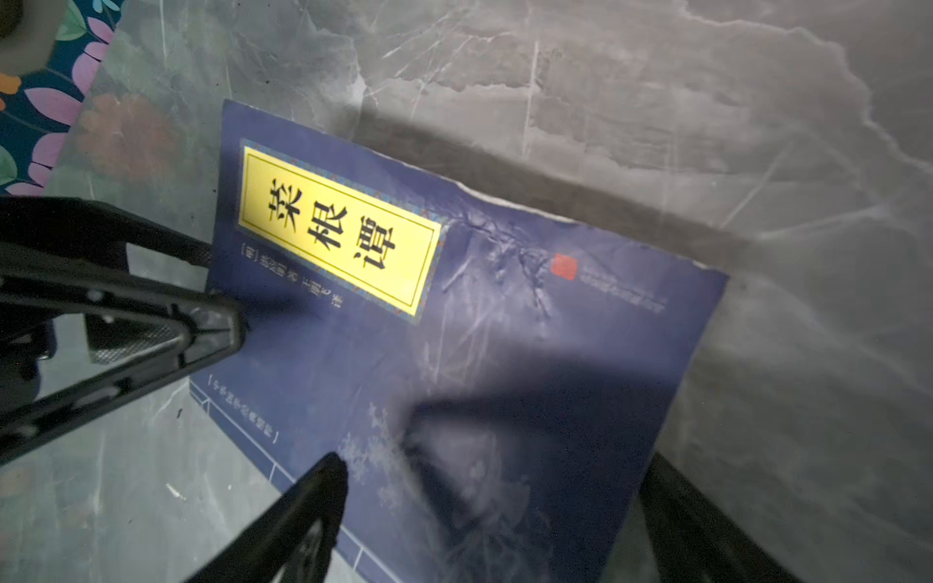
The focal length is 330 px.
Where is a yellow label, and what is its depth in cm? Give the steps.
Pixel: (361, 237)
Endpoints: (316, 264), (347, 187)
Apparent span = √((347 - 316)² + (264 - 187)²) = 83 px
Physical span ≈ 3.0 cm
Distance from the camera = focal length × physical span / apparent span = 330 × 3.0 / 83 = 11.9 cm
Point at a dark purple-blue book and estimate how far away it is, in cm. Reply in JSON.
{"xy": [471, 341], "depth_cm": 9.7}
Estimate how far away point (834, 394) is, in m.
0.087
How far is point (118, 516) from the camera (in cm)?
18.1
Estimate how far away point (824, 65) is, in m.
0.103
